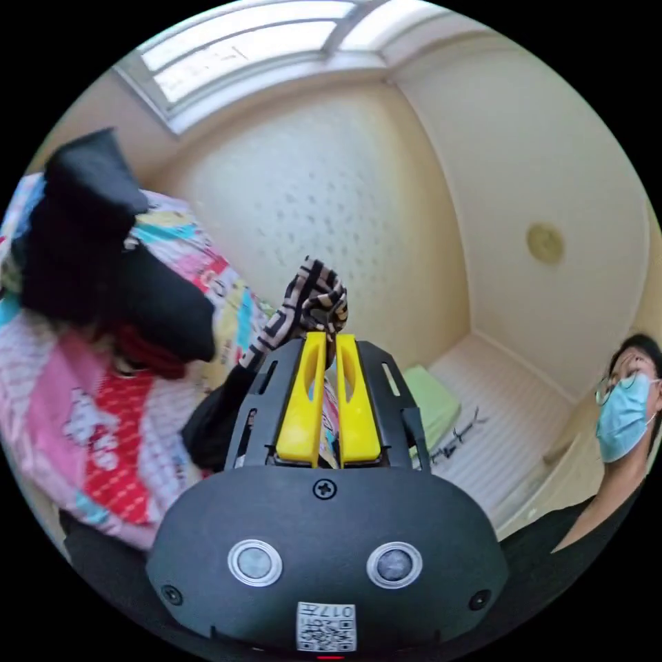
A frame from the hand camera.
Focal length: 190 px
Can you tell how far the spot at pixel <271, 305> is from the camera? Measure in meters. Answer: Approximately 1.569 meters.
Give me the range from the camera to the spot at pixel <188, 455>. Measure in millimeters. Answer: Maybe 294 millimeters.
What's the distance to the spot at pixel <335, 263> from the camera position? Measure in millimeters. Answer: 1562 millimeters or so.
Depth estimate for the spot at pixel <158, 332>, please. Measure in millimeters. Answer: About 304 millimeters from the camera.
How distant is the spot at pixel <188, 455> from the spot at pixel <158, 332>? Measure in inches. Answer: roughly 10.3 inches
